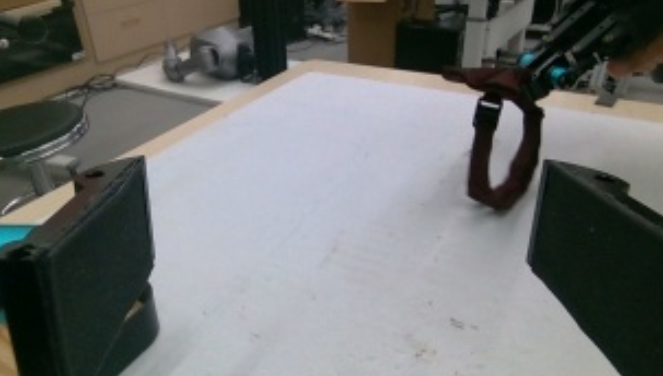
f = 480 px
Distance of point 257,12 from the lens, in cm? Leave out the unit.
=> 145.1
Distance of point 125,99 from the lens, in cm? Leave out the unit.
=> 243.6
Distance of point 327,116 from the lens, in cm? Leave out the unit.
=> 56.7
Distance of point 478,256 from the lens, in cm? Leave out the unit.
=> 35.0
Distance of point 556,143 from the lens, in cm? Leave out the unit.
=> 49.9
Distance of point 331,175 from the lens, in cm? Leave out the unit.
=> 44.8
